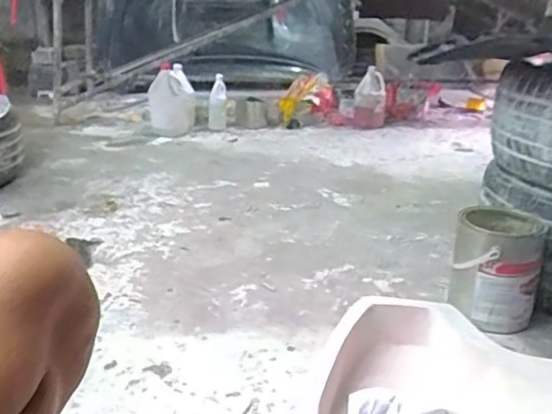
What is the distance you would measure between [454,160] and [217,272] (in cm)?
154.9

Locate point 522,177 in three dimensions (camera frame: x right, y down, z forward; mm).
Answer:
(532, -64, 1261)

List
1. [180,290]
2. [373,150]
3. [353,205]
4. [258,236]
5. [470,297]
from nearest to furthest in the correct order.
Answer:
[470,297] → [180,290] → [258,236] → [353,205] → [373,150]

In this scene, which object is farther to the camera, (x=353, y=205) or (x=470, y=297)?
(x=353, y=205)

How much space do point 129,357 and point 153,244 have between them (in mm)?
531

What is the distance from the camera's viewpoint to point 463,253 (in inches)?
45.12

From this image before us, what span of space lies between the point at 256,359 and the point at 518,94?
2.527 ft

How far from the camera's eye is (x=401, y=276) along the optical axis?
1.379 m

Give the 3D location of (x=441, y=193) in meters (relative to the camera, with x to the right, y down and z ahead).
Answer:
(0.548, -0.046, 1.936)

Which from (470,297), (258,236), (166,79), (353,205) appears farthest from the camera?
(166,79)

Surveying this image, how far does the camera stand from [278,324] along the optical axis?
116.7 cm

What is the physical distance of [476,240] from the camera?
112.1cm

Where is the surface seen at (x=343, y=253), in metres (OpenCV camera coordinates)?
(0.176, 0.122, 1.531)

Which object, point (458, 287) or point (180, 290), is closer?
point (458, 287)

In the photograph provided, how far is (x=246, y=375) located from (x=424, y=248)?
2.463 ft

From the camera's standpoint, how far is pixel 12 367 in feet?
1.216

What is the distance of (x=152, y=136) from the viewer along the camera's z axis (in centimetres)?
277.2

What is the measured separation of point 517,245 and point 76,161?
1.825m

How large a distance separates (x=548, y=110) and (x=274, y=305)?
2.235 ft

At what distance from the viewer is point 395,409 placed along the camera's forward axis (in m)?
0.718

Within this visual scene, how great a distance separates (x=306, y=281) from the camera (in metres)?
1.348

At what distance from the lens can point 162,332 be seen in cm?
111.2

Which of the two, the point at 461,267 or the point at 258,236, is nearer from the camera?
the point at 461,267
